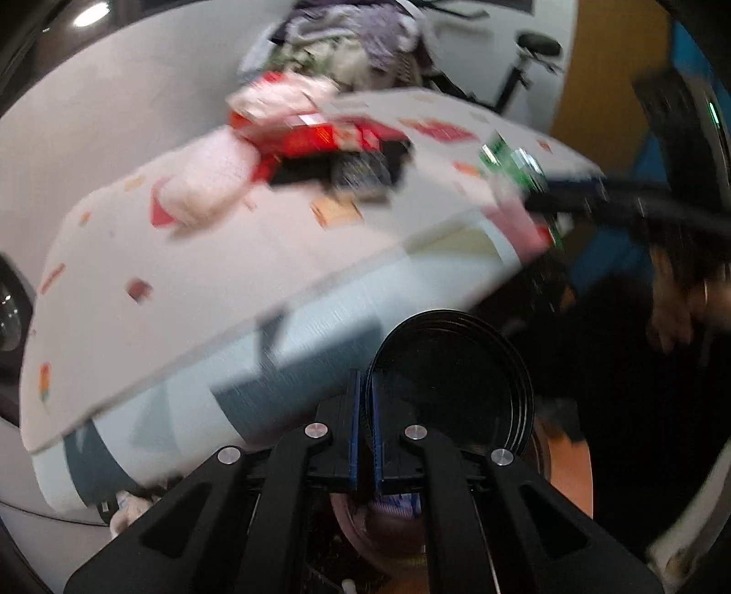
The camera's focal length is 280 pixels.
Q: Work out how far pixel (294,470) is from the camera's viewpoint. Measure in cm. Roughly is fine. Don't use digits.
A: six centimetres
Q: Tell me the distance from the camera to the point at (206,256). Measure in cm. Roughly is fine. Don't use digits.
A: twenty-two centimetres
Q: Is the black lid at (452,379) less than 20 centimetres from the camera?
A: yep
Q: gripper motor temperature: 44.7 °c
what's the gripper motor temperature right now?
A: the gripper motor is at 44.7 °c.
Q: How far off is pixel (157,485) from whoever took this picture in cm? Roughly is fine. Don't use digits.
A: twelve centimetres
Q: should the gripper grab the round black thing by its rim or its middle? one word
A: rim
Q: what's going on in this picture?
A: a black gripper is near a round dark object beside a bed-like surface with a patterned cover, with a pile of clothes and assorted items on top and another dark device on the right.
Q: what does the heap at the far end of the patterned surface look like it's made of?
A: it looks like it's made of fabric.
